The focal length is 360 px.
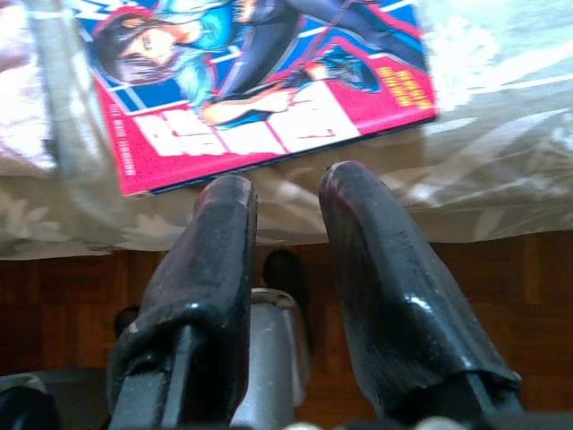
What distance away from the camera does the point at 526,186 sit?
0.282 m

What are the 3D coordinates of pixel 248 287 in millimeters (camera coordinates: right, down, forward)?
(-6, 13, 63)

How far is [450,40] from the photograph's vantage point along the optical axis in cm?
24.6

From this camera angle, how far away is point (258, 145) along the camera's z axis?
0.247 m

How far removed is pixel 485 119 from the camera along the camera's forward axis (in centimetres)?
24.9

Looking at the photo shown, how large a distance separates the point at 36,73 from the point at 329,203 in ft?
0.860

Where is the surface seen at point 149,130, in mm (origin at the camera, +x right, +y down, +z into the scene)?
(-94, -56, 253)

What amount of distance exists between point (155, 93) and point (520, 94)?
25.4 centimetres

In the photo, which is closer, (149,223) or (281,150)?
(281,150)

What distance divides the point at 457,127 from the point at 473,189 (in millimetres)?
56

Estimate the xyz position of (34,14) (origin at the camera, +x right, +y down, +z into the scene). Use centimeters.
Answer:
(-17.4, -13.7, 25.3)

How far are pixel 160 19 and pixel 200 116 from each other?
0.074m

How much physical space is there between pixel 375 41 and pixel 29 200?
0.293 meters

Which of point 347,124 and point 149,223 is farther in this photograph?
point 149,223

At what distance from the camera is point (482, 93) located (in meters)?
0.246

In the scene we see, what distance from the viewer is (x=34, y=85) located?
0.825 ft

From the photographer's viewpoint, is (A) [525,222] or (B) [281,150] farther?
(A) [525,222]

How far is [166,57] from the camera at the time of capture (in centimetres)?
25.3

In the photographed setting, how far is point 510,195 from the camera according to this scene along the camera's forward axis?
0.948 ft

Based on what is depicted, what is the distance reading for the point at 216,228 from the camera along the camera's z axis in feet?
0.213

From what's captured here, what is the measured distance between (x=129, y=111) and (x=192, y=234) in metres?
0.223
